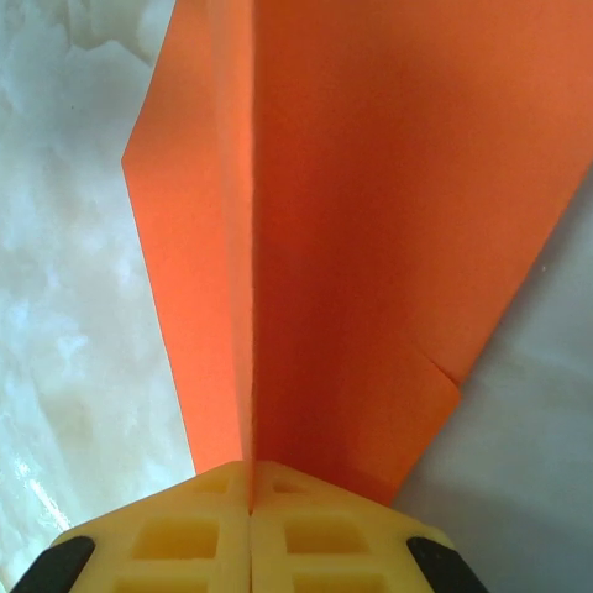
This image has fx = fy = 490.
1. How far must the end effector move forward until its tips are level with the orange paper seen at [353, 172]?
About 0.6 in.
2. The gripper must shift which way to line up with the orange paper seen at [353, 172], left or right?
Pretty sure it's right.
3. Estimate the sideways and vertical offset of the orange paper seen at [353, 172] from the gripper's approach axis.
The gripper should go 0.7 in right and 2.2 in up.
